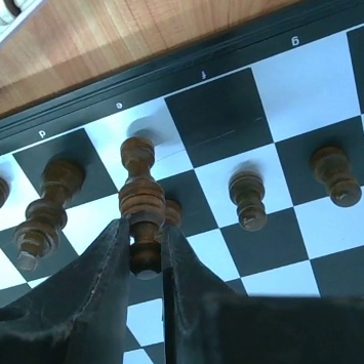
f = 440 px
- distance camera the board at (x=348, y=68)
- 16.8 cm
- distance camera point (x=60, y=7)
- 17.4 cm
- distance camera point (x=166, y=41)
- 18.2 cm
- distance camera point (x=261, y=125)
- 18.1 cm
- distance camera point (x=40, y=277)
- 22.9 cm
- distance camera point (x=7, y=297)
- 23.8 cm
